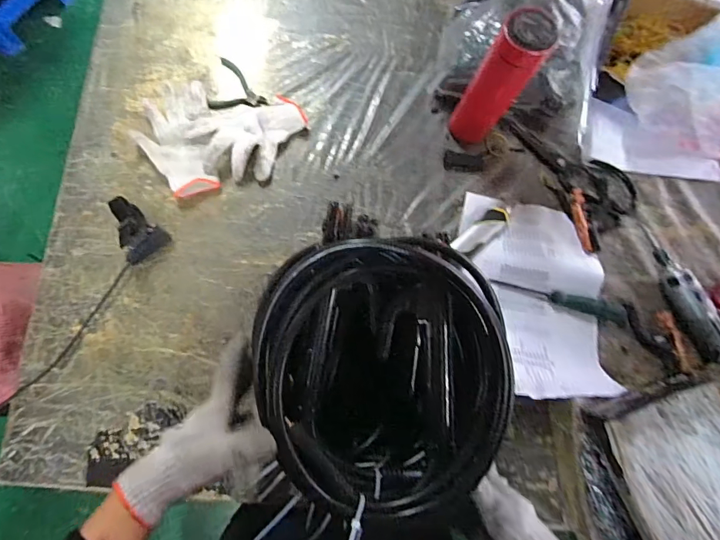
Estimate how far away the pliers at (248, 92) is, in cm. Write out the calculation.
Edge pixels: (207, 102), (268, 102)
Physical span across the line of sight ≈ 10.7 cm
Span in the image = 268 - 207 = 61 px
Focal length ≈ 440 px
Depth = focal length * physical span / span in the image = 440 * 10.7 / 61 = 77.2 cm
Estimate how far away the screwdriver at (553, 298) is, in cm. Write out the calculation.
Edge pixels: (491, 279), (630, 320)
Physical span across the line of sight ≈ 21.5 cm
Span in the image = sqrt((630 - 491)^2 + (320 - 279)^2) = 145 px
Depth = focal length * physical span / span in the image = 440 * 21.5 / 145 = 65.2 cm
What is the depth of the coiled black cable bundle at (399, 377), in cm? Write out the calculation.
Edge pixels: (385, 237), (385, 518)
Physical span across the line of sight ≈ 24.7 cm
Span in the image = 518 - 237 = 281 px
Depth = focal length * physical span / span in the image = 440 * 24.7 / 281 = 38.7 cm
